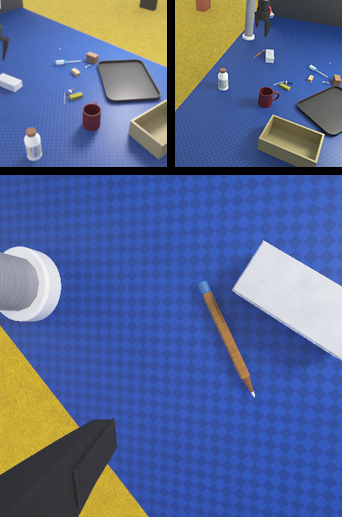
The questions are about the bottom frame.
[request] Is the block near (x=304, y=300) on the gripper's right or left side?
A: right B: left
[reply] A
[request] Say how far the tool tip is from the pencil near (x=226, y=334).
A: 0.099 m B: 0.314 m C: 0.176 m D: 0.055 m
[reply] C
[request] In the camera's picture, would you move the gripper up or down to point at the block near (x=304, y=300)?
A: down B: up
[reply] B
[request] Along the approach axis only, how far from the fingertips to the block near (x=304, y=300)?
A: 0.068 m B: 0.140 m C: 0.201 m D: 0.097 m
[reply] B
